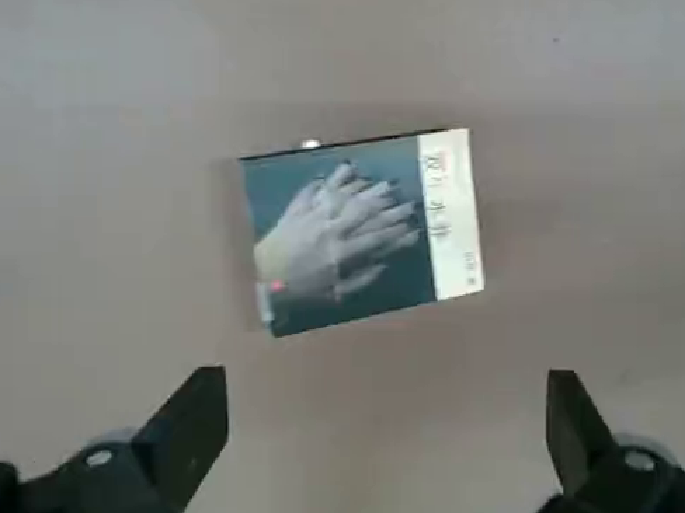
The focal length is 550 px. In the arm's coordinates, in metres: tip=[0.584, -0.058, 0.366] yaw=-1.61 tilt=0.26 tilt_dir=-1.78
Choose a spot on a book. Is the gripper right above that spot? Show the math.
Book: at (361, 231)
Spot straight below the gripper: (317, 195)
Gap right in the picture ≈ 0.039 m
Gap up in the picture ≈ -0.035 m
Picture right, in the arm's axes = (cos(yaw), sin(yaw)) = (cos(-1.61), sin(-1.61)) = (-0.039, -0.999)
Picture up, in the arm's axes = (-sin(yaw), cos(yaw)) = (0.999, -0.039)
Move = gap right × picture right + gap up × picture up = 0.039 × (-0.039, -0.999) + (-0.035) × (0.999, -0.039) = (-0.036, -0.038) m
Target = tip + move = (0.584, -0.058) + (-0.036, -0.038) = (0.548, -0.096) m
Distance to move = √((-0.036)² + (-0.038)²) = 0.052 m
Lined up (within 0.02 m)? 0.052 ≥ 0.02, so no
